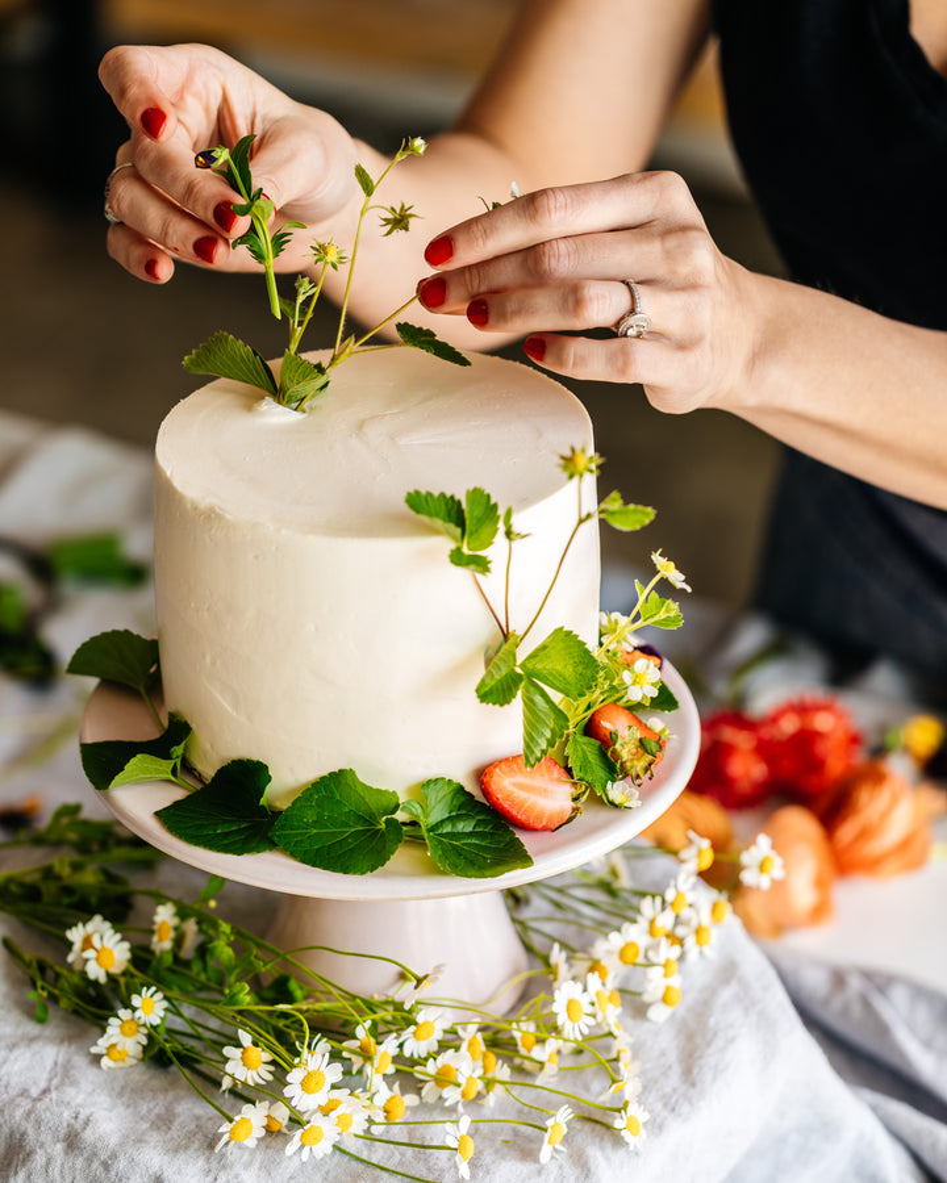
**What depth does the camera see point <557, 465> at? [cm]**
66.8 cm.

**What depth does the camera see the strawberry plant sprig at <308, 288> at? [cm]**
68.6 cm.

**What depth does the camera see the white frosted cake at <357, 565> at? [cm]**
64.0 cm.

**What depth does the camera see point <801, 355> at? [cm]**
74.0 cm.

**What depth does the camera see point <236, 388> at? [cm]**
72.1 cm.

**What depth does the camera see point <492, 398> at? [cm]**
70.7 cm.

